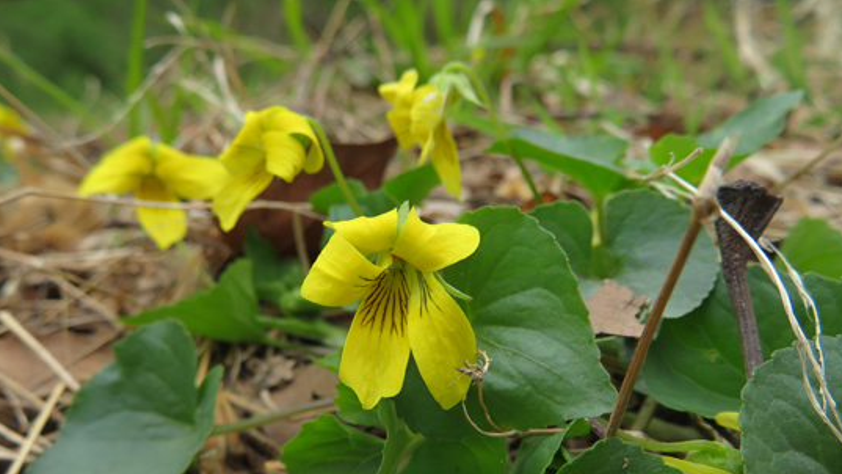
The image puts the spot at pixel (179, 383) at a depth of 10 centimetres.
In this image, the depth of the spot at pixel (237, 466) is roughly 11 centimetres.
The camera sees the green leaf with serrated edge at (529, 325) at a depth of 8 centimetres.
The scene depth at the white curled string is 6 centimetres.
